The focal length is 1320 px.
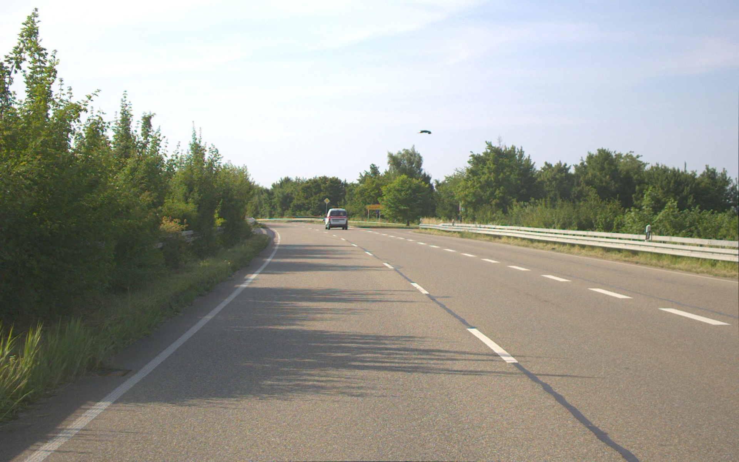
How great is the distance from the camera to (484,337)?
1694 centimetres

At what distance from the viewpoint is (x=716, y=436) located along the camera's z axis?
31.1 feet

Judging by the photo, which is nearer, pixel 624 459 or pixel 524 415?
pixel 624 459

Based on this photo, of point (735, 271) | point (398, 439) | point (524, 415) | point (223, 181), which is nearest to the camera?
point (398, 439)

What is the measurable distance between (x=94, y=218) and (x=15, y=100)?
5.13 feet

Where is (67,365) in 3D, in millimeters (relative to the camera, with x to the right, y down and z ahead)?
(-2592, 1192, 11406)

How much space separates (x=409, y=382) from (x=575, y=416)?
232cm

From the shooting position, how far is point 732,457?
861 centimetres

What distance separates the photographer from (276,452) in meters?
8.58

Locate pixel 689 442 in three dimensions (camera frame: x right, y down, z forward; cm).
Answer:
(224, 149, 913)

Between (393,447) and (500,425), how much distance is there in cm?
124

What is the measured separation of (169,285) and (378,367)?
11.0m

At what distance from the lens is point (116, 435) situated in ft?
30.2

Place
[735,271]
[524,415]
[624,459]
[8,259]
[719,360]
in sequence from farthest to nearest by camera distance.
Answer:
[735,271] > [719,360] > [8,259] > [524,415] > [624,459]

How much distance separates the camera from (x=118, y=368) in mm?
12654

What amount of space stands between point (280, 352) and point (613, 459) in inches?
269

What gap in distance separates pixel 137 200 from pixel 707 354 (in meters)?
7.65

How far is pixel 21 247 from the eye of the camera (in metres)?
13.1

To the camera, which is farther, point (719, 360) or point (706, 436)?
point (719, 360)

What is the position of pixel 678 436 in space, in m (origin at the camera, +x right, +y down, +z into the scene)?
(2.22, 1.49, 9.38)

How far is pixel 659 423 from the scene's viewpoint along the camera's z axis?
33.0 ft

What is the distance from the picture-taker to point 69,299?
15963 mm

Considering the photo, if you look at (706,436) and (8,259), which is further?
(8,259)
